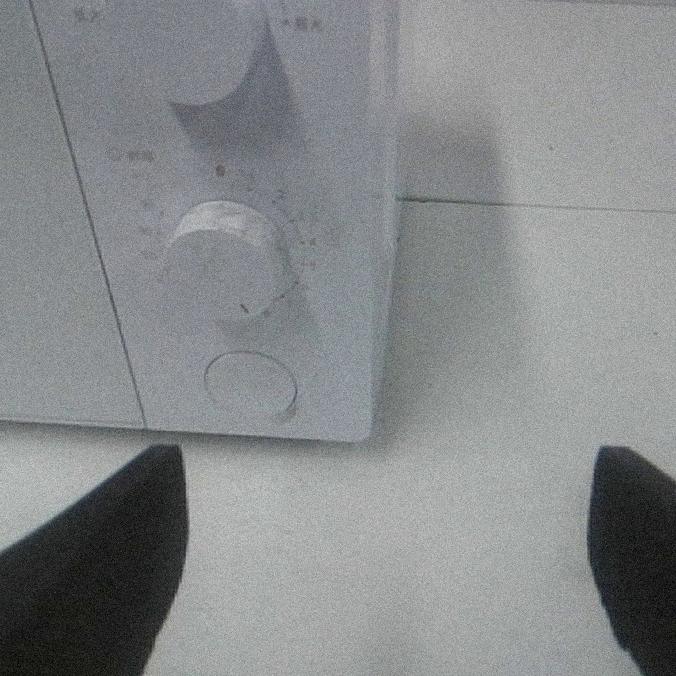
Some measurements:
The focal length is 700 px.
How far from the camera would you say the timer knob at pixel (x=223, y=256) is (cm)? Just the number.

21.9

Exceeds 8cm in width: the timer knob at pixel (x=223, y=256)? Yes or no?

No

